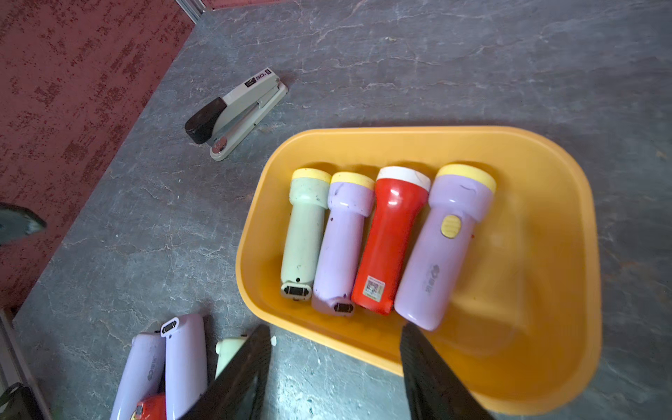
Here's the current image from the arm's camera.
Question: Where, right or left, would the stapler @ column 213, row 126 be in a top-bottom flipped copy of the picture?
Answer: left

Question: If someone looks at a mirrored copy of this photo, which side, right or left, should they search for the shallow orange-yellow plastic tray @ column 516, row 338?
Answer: left

